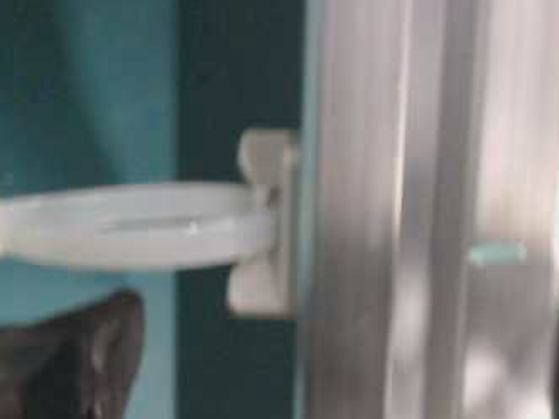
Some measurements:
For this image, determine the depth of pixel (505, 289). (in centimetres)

Somewhere near 12.1 centimetres.

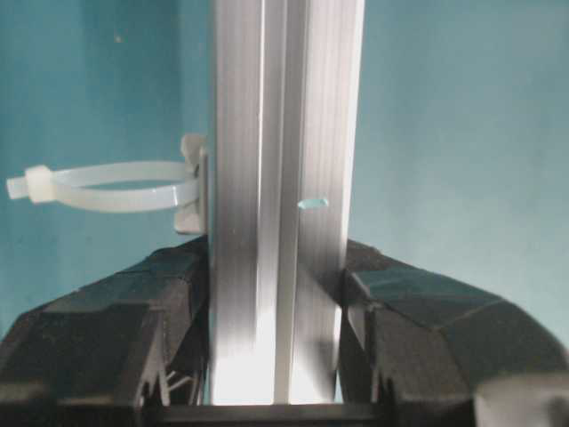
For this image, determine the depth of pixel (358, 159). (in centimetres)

Somewhere near 33.9 centimetres.

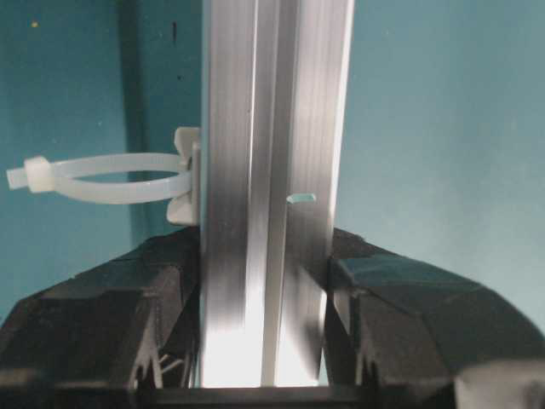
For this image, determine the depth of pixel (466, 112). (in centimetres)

Somewhere near 20.6 centimetres.

